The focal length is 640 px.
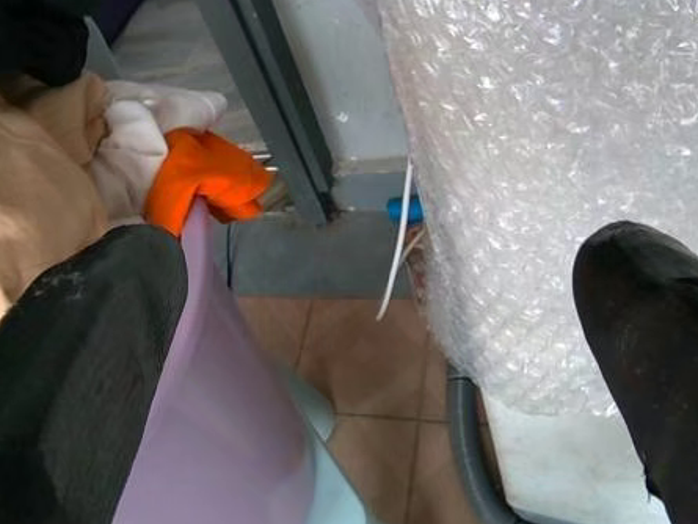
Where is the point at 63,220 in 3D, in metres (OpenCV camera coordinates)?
(-0.122, -0.018, 0.274)

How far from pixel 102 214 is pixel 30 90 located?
4.04 inches

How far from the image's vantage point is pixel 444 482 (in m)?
0.864

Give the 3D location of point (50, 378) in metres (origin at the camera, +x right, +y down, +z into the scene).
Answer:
(-0.029, 0.011, 0.063)

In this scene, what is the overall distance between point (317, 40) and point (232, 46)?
12.4 centimetres

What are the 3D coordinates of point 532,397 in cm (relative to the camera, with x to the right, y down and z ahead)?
(8.5, 6.3, 30.3)

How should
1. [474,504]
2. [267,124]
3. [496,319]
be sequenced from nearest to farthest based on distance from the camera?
[496,319], [474,504], [267,124]

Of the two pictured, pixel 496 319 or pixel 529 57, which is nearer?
pixel 529 57

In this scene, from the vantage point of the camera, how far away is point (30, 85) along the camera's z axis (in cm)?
34.9

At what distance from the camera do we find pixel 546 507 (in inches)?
28.54

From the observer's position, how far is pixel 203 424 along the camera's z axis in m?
0.345

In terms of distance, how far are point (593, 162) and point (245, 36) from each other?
78.4 cm

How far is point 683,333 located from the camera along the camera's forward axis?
73 millimetres

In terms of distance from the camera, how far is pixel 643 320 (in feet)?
0.268

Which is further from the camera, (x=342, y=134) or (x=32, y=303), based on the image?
(x=342, y=134)

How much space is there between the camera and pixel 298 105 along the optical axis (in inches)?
39.79

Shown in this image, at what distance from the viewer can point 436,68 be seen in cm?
20.4

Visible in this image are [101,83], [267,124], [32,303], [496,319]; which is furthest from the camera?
[267,124]

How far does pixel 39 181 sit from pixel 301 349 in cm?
75.2

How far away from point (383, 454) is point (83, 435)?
87.5cm

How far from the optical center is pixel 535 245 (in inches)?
9.36

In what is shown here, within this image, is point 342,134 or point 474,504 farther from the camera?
point 342,134

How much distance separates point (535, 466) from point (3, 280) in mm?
515
